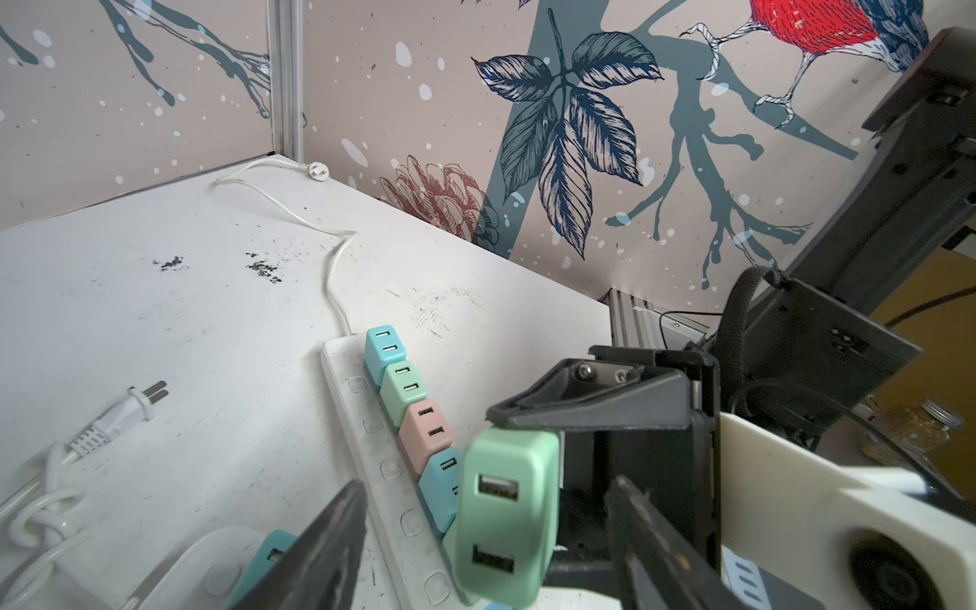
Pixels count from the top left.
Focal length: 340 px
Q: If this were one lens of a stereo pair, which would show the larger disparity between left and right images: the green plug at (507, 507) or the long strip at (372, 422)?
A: The green plug
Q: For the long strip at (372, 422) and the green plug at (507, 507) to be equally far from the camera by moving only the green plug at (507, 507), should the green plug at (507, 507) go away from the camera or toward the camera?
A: Away from the camera
